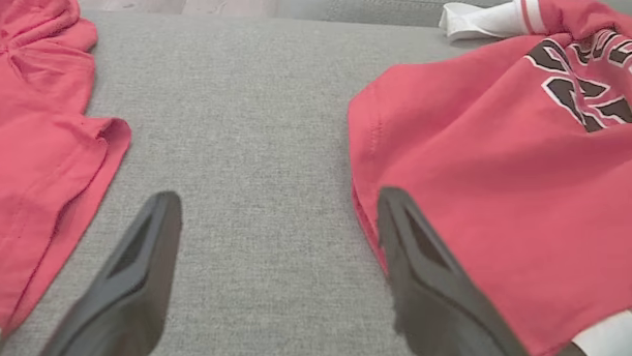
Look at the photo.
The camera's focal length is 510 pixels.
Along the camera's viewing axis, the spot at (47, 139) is 254 millimeters out.
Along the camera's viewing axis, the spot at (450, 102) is 287 millimeters out.
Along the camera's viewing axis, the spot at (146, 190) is 243 millimeters out.
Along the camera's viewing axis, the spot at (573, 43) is 399 millimeters out.
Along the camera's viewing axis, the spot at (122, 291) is 77 millimeters out.
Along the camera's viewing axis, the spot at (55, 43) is 310 millimeters out.
